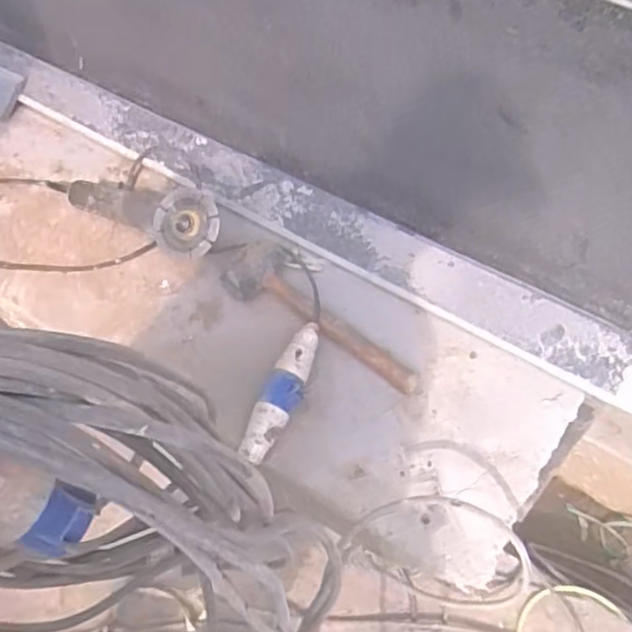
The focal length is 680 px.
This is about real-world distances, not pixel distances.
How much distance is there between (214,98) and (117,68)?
0.733 ft

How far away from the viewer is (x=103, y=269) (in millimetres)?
1064

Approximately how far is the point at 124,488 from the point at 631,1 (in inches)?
27.60

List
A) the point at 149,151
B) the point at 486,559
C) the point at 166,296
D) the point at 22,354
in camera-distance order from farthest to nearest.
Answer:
the point at 149,151, the point at 166,296, the point at 486,559, the point at 22,354

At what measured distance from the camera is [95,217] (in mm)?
1107

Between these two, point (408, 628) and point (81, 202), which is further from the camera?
point (408, 628)

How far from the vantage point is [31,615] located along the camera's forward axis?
1.30 m

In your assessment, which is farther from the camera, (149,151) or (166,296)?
(149,151)

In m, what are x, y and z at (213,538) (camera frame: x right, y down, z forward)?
(-0.052, 0.112, 0.342)

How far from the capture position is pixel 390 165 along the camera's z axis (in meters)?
1.03

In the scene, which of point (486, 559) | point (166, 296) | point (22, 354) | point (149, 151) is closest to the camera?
point (22, 354)

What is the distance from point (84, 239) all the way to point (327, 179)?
404 millimetres

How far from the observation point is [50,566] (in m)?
0.57

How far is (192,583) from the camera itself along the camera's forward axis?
1304 mm

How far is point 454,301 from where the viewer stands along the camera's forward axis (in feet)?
3.30

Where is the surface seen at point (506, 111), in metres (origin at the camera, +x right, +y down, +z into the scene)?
(0.243, -0.260, 0.860)

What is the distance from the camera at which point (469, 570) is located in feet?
2.70

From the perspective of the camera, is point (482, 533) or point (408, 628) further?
point (408, 628)

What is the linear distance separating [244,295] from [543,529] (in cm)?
97.9

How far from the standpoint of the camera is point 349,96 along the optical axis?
0.99m

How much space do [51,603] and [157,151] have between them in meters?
0.89

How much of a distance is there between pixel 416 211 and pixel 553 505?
91.8 cm

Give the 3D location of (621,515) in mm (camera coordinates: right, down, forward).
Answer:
(706, 462, 1567)
